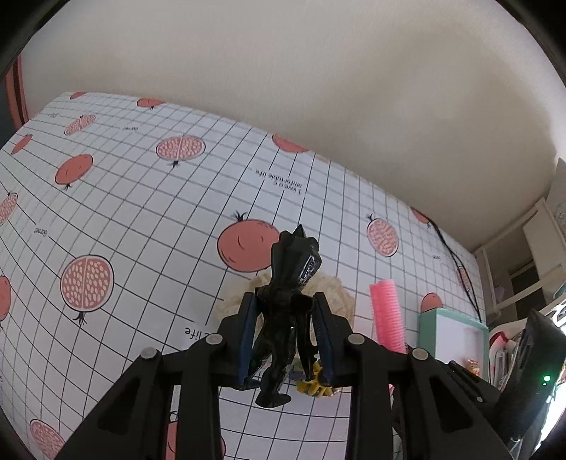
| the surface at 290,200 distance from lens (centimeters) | 26.9 |
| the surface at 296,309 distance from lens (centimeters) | 11.5 |
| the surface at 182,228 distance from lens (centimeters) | 20.4 |
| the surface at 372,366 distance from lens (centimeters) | 6.1 |
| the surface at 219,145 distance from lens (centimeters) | 28.0 |
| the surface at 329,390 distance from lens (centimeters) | 13.6 |
